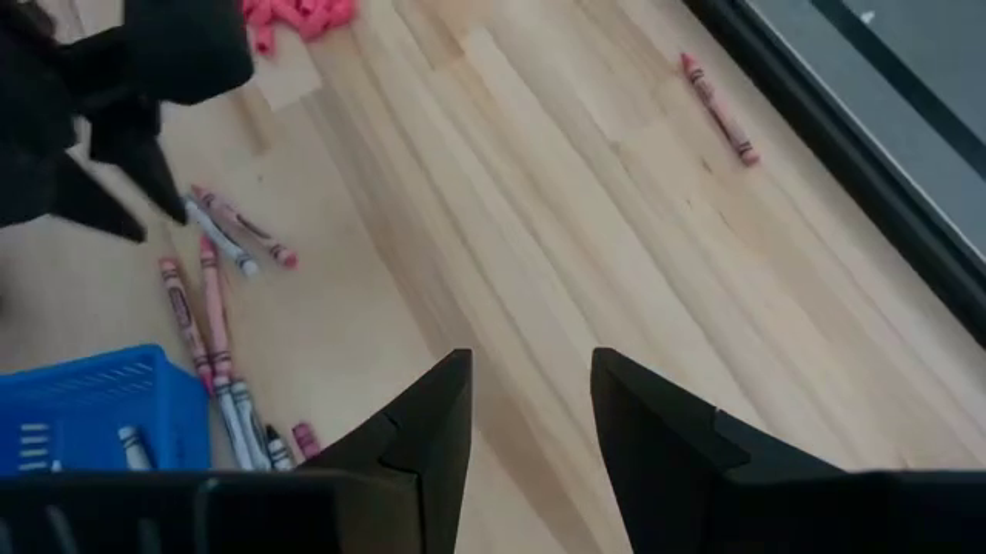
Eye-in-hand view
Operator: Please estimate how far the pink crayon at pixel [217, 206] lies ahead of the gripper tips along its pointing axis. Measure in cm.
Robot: Roughly 22.2 cm
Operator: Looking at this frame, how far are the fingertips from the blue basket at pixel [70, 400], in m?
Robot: Roughly 0.293 m
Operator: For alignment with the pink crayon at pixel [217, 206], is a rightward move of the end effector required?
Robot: No
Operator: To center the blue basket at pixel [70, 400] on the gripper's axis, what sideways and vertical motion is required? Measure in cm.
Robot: 24.0 cm to the left / 10.1 cm down
